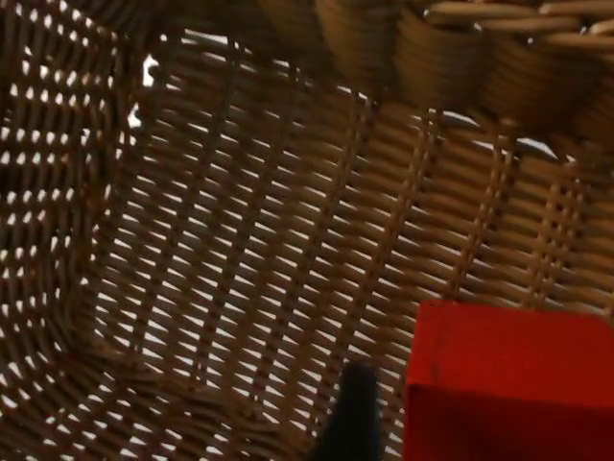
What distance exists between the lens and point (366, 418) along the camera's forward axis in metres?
0.094
